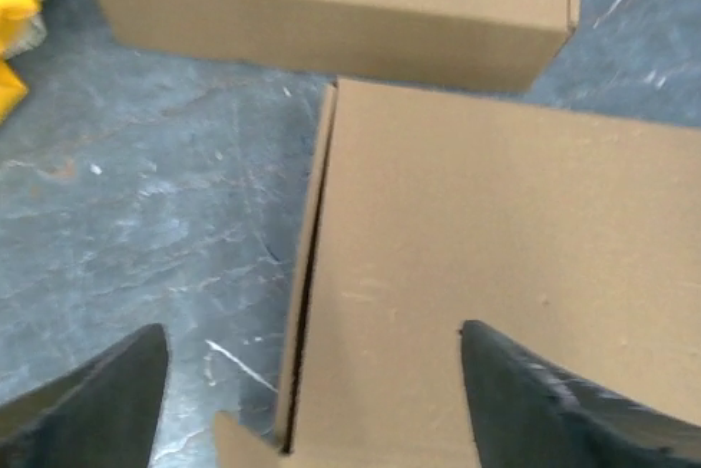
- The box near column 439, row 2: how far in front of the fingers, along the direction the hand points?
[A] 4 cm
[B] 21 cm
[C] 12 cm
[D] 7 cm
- [B] 21 cm
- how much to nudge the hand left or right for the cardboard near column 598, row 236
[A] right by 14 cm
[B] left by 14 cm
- [A] right by 14 cm
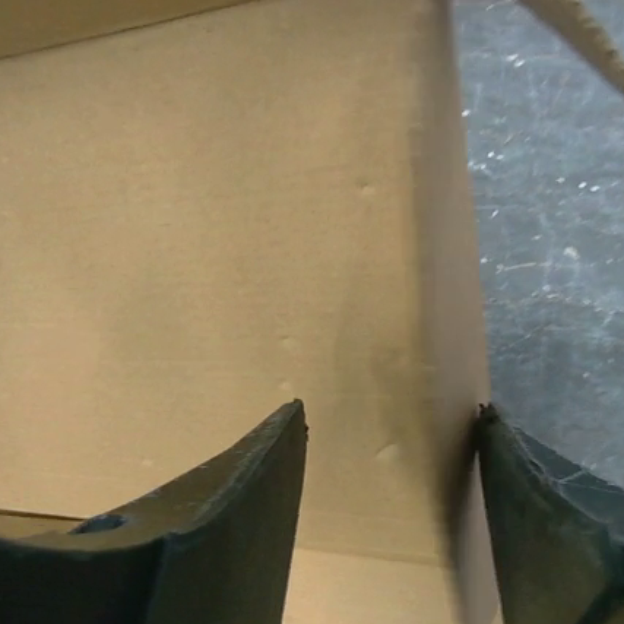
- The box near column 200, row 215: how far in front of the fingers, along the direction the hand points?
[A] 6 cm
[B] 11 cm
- [A] 6 cm
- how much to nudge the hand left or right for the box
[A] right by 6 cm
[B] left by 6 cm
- [B] left by 6 cm
